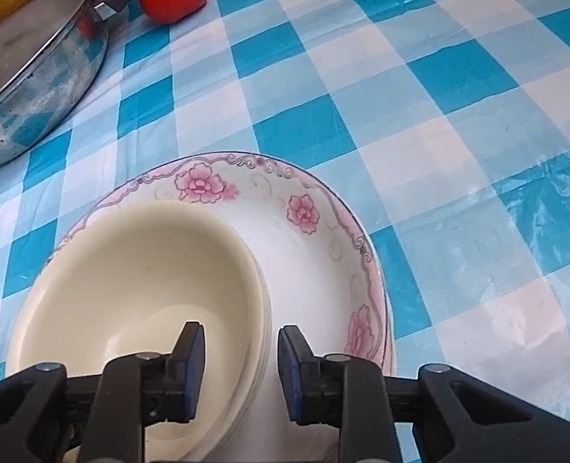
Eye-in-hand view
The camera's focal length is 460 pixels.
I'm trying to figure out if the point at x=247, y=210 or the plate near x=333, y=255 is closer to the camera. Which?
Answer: The plate near x=333, y=255
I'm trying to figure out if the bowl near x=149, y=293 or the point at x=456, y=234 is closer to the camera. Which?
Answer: The bowl near x=149, y=293
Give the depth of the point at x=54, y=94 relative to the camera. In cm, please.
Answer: ~36.4 centimeters
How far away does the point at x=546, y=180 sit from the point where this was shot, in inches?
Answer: ~8.2 inches
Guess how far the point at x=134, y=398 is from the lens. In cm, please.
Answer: ~7.6 centimeters
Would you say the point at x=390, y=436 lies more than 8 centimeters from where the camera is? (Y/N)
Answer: N
